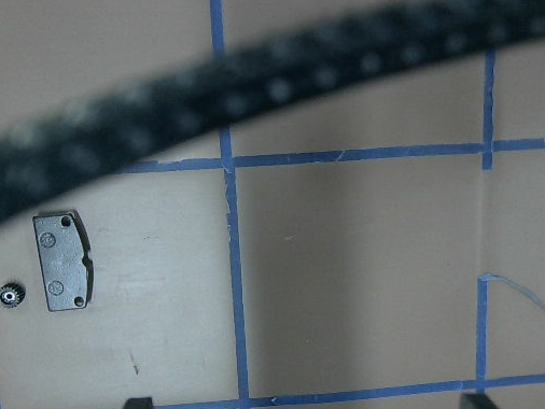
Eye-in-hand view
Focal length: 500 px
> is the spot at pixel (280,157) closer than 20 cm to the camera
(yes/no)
No
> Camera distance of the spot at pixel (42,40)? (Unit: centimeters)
The spot at pixel (42,40) sits about 43.3 cm away.
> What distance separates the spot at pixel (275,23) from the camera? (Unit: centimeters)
That's 44.6 cm.
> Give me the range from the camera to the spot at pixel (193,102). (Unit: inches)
Maybe 4.8 in.
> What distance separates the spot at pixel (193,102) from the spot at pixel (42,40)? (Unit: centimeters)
I get 37.8 cm.
